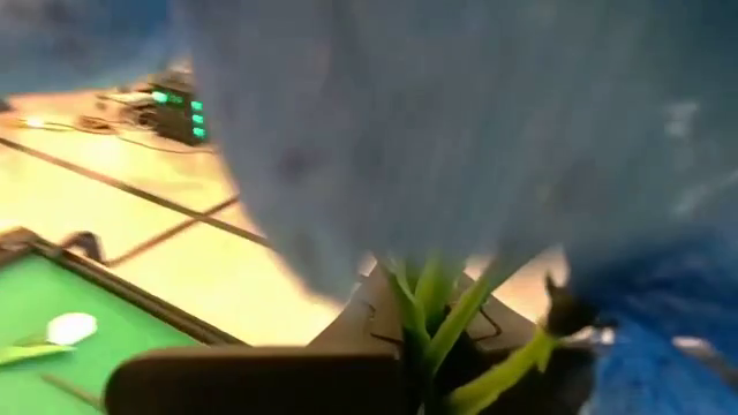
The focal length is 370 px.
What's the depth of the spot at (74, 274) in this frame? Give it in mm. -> Its depth is about 633mm.
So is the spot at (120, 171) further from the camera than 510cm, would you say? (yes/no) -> No
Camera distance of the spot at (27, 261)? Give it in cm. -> Roughly 64.4cm.
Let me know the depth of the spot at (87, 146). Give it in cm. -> I'd say 291.3cm.
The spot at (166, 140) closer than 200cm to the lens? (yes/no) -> No
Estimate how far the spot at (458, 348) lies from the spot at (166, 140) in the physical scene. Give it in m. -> About 3.676m apart.
